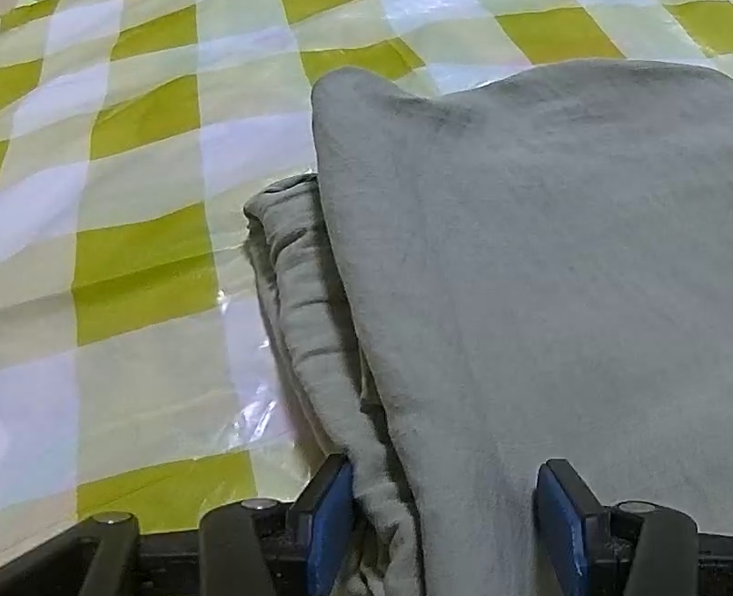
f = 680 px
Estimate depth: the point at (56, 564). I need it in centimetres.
approx. 8.2 cm
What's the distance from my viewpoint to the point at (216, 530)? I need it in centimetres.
approx. 9.4 cm
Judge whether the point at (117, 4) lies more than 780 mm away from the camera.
nope
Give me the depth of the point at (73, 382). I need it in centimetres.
approx. 20.9 cm
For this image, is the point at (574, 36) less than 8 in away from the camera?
nope
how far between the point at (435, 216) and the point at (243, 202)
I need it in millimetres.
approx. 92 mm
